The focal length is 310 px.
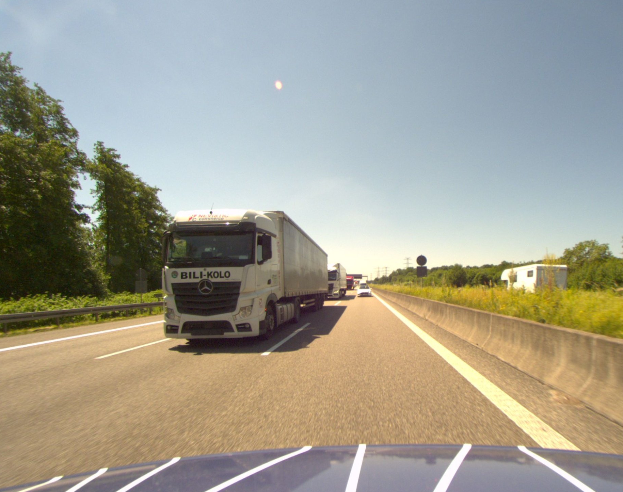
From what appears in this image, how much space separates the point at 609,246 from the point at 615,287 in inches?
1225

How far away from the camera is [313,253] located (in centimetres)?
1757

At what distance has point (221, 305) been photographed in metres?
8.21

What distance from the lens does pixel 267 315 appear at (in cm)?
909

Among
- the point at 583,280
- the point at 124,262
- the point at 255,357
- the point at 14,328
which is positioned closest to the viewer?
the point at 255,357

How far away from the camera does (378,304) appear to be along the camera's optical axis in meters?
24.4

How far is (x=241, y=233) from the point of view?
339 inches

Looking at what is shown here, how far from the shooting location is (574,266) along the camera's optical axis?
57.6 ft

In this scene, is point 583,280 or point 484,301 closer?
point 484,301

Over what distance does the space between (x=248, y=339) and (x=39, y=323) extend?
46.2 ft

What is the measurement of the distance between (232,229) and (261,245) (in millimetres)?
1800

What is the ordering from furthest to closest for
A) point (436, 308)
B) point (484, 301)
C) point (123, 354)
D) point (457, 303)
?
point (436, 308), point (457, 303), point (123, 354), point (484, 301)

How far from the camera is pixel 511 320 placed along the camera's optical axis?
575cm

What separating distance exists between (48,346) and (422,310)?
1345 cm

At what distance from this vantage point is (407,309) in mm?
17205

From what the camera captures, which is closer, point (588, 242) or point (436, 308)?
point (436, 308)

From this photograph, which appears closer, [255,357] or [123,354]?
[255,357]

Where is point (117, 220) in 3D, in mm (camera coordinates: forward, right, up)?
(39513, -21002, 2488)

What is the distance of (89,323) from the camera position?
56.7 ft

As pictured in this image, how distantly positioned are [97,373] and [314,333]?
226 inches

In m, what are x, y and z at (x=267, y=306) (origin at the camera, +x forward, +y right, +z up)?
(8.96, -1.17, -1.73)

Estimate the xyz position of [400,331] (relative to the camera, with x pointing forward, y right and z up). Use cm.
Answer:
(1005, 309, -292)

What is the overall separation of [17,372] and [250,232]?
562 cm
